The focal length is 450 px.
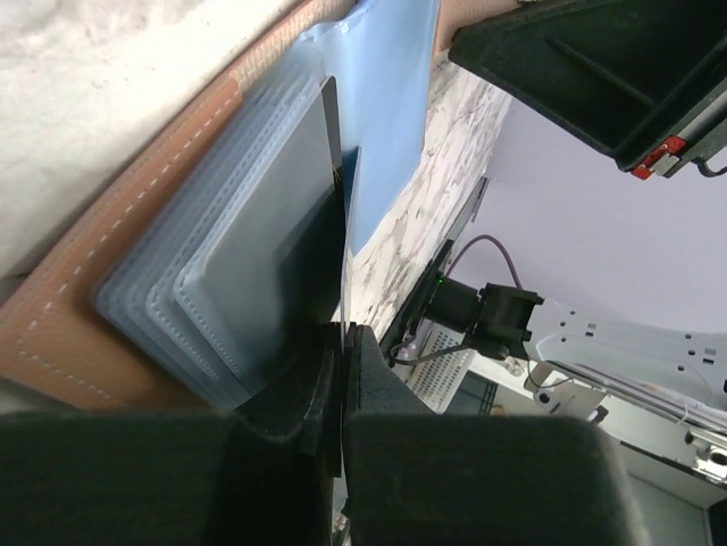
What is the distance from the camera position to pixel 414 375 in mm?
1083

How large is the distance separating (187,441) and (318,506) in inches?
1.55

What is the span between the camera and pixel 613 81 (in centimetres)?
16.6

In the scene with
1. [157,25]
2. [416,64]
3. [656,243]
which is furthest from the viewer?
[656,243]

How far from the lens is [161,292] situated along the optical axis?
0.215ft

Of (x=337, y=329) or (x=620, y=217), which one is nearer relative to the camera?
(x=337, y=329)

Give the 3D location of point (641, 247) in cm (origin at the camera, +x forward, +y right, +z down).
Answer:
(74.2, 46.0, -5.2)

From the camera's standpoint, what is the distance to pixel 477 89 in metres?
0.35

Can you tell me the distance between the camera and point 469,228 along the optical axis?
84.8cm

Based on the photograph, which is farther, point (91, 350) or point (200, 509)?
point (91, 350)

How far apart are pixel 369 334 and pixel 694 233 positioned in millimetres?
770

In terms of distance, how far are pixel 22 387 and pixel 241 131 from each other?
0.176 feet

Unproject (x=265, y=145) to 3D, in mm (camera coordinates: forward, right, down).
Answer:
(78, -18, -23)

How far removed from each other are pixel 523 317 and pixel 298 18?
1.597ft

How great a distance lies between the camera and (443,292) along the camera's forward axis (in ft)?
1.88

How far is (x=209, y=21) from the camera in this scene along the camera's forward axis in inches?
2.86

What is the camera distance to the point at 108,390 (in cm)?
7.8

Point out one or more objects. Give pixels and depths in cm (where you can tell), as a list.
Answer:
- thin dark card [348, 245]
- sleeves [227, 261]: 7.8 cm
